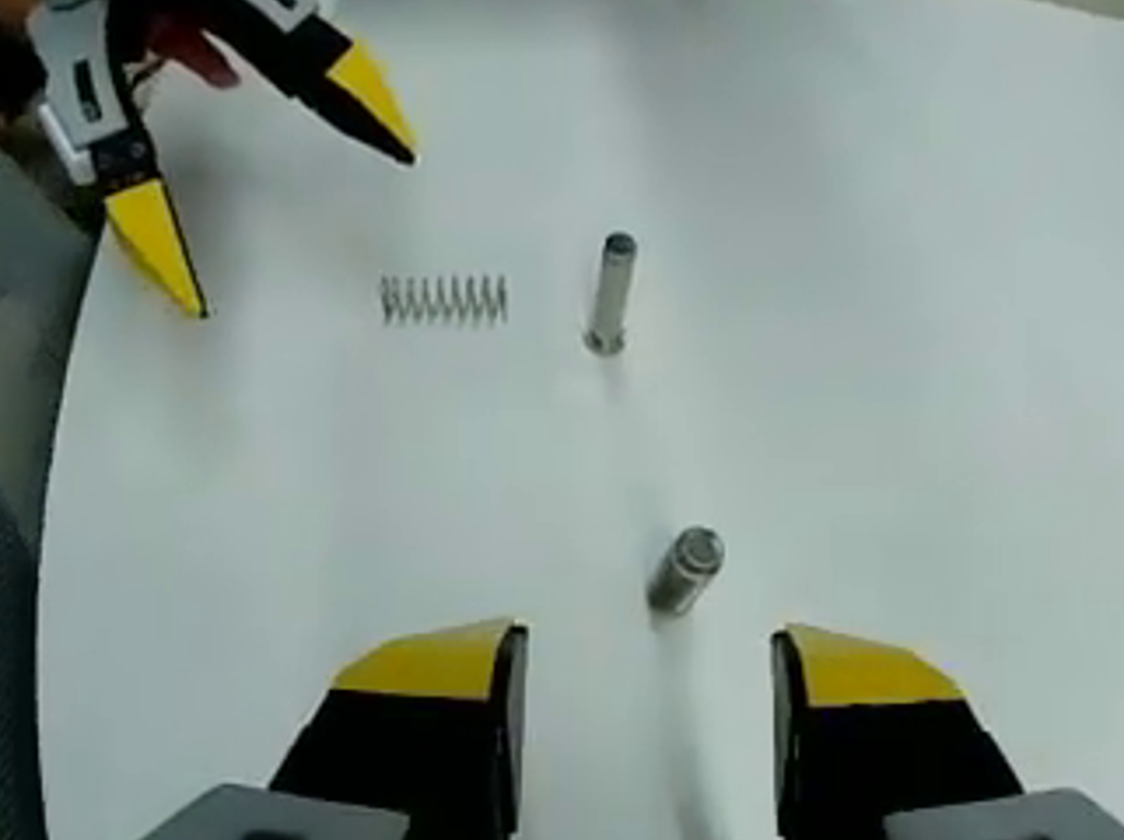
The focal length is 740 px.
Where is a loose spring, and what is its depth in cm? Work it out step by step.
Location: (442, 299)
Endpoints: (379, 301), (505, 301)
Apparent span = 505 - 379 = 126 px
True span ≈ 5.3 cm
Depth = focal length × true span / apparent span = 740 × 5.3 / 126 = 31.1 cm
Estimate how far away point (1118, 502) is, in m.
0.29
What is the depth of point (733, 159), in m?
0.38
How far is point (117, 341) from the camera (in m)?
0.27
